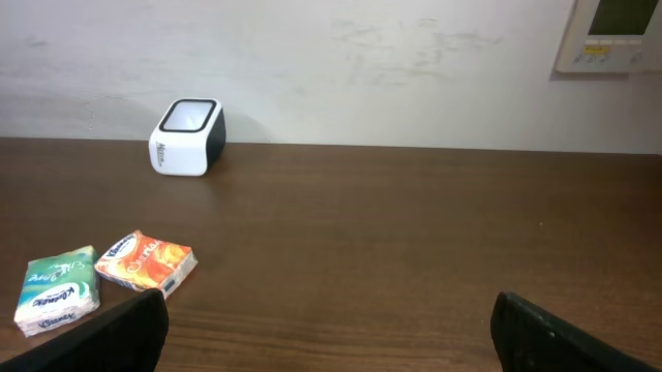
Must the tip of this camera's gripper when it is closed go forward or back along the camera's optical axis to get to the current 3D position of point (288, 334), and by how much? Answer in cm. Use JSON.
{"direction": "forward", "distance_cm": 18.5}

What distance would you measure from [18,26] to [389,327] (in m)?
0.747

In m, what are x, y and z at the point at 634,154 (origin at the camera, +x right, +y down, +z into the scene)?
(0.565, -0.056, 0.612)

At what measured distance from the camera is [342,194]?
1.564ft

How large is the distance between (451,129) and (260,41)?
36.7 cm

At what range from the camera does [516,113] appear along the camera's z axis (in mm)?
586

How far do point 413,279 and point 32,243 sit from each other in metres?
0.426

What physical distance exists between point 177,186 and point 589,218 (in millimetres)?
566

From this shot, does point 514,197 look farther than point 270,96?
No

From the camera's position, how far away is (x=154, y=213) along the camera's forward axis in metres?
0.432

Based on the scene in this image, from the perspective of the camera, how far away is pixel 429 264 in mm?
354

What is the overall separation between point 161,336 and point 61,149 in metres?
0.687

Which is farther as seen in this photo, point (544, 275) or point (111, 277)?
point (544, 275)

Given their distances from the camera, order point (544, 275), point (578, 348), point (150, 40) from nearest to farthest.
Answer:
1. point (578, 348)
2. point (544, 275)
3. point (150, 40)

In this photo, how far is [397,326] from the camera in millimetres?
287

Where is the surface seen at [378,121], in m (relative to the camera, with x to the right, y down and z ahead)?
(0.091, -0.115, 0.609)

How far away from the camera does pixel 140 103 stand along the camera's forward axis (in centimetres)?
61.8

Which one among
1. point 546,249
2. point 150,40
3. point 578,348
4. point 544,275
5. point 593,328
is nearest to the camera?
point 578,348

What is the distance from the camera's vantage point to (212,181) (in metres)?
0.507

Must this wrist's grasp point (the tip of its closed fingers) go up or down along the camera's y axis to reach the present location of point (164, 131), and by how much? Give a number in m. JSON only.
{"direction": "up", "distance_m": 0.115}

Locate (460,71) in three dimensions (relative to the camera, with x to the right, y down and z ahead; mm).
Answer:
(221, -188, 557)

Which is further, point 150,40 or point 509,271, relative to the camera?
point 150,40

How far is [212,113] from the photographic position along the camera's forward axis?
53.6 centimetres

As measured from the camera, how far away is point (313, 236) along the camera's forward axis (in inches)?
15.57

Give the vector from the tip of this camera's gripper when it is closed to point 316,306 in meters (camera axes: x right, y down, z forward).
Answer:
(-0.011, 0.076, 0.211)

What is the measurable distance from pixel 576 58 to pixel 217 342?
2.107ft

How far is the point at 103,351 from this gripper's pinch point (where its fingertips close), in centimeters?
5.3
